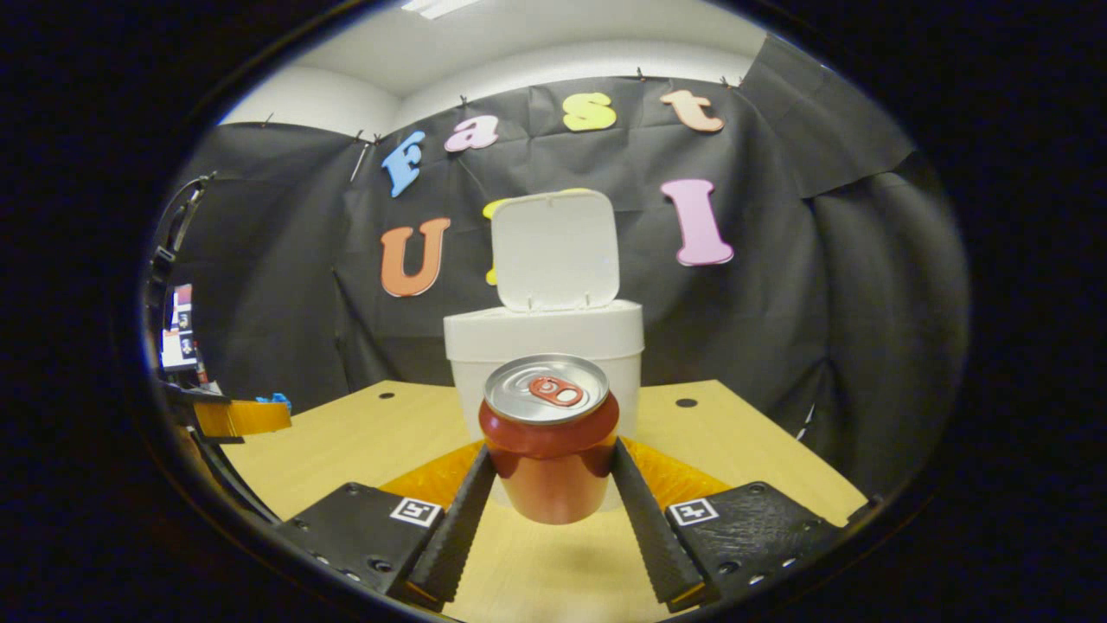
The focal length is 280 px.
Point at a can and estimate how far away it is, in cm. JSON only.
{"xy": [547, 416], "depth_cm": 9.8}
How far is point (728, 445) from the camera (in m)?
0.381
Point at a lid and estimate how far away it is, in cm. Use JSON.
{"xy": [555, 245], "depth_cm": 40.9}
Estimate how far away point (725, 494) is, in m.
0.063
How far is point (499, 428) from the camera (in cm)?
10.4
